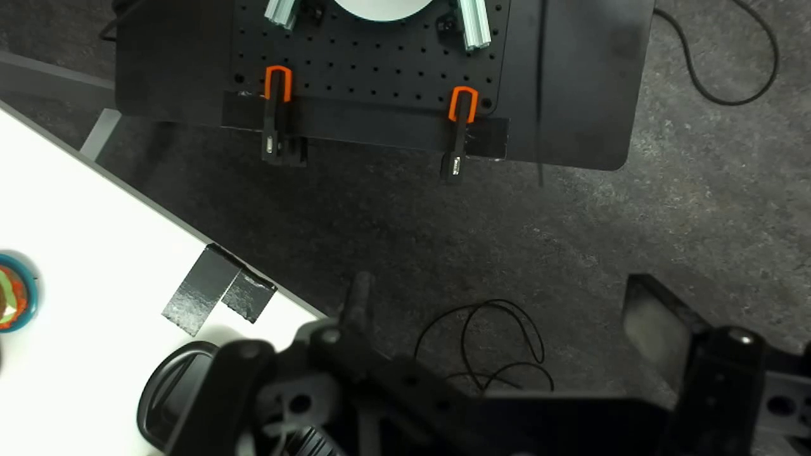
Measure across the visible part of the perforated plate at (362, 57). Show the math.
Actual size ≈ 30.2 cm
Edge pixels: (233, 37), (502, 58)
Size in the image = √((502 - 233)² + (58 - 37)²) = 270 px
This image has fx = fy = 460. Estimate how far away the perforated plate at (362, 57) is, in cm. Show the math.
Distance = focal length × actual size / size in the image = 460 × 30.2 / 270 = 51.5 cm
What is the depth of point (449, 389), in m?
0.089
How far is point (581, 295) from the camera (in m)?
1.342
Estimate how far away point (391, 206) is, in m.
1.333
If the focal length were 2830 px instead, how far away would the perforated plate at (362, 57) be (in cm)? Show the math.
Distance = focal length × actual size / size in the image = 2830 × 30.2 / 270 = 316.5 cm
